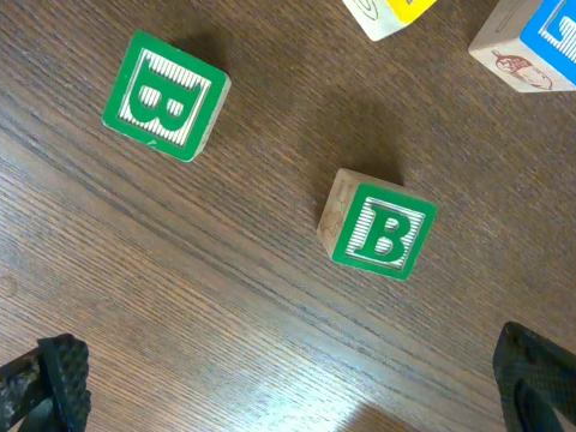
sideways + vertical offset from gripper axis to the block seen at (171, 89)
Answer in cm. left 3.3 / up 5.5
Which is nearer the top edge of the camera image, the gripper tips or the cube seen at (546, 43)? the cube seen at (546, 43)
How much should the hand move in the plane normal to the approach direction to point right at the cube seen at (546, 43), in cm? right 8.5 / up 6.8
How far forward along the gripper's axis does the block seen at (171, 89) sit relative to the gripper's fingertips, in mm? 54
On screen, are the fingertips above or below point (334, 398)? above
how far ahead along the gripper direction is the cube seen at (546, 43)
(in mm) 63
